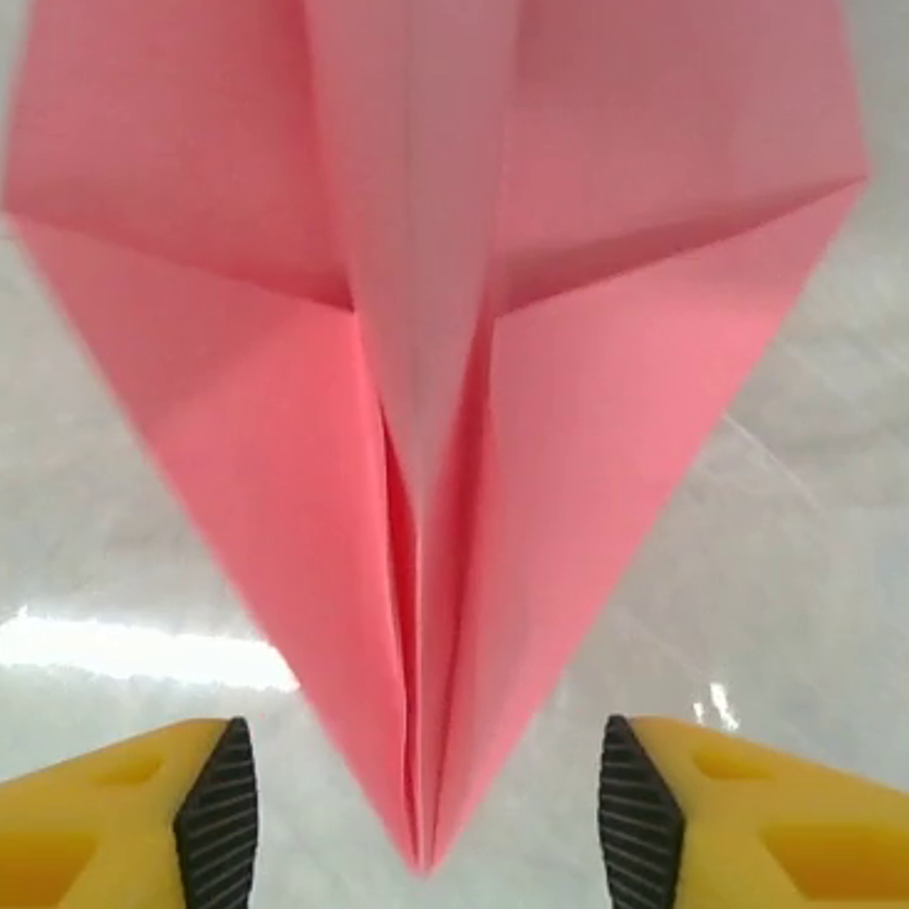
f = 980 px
How far in front of the tool tip does the pink paper plane @ x=424, y=300 sit along the gripper's axis, ignoring sideways offset? Roughly is fine. Answer: About 6 centimetres.
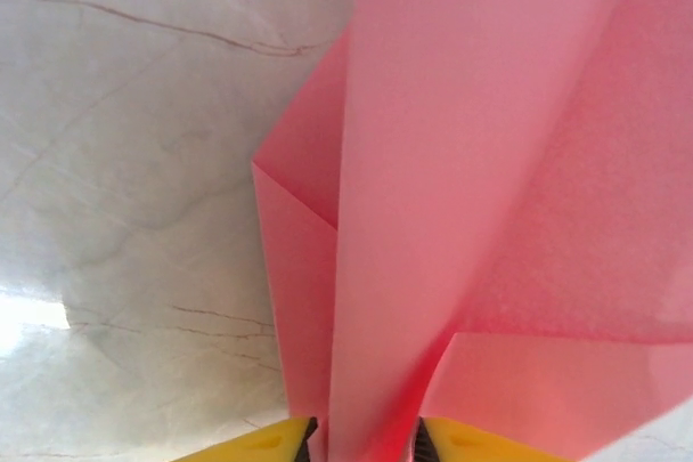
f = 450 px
How far in front of the tool tip does the paper plane @ x=456, y=167 sit along the gripper's axis, ignoring sideways offset? Roughly is fine. Answer: About 2 centimetres.
